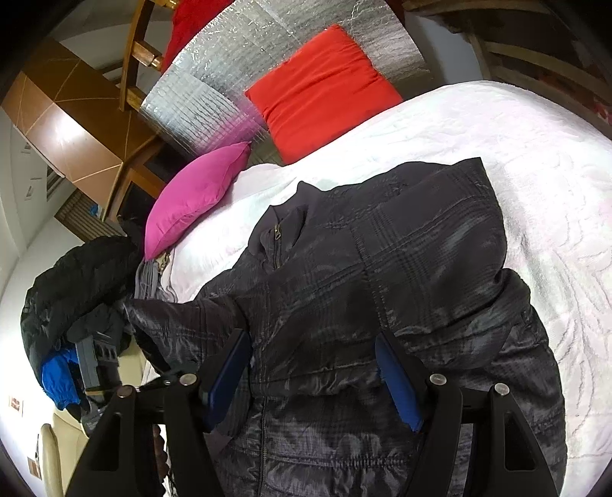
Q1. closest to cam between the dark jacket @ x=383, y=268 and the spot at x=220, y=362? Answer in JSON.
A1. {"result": "spot at x=220, y=362"}

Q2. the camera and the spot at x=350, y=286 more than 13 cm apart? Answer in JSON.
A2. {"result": true}

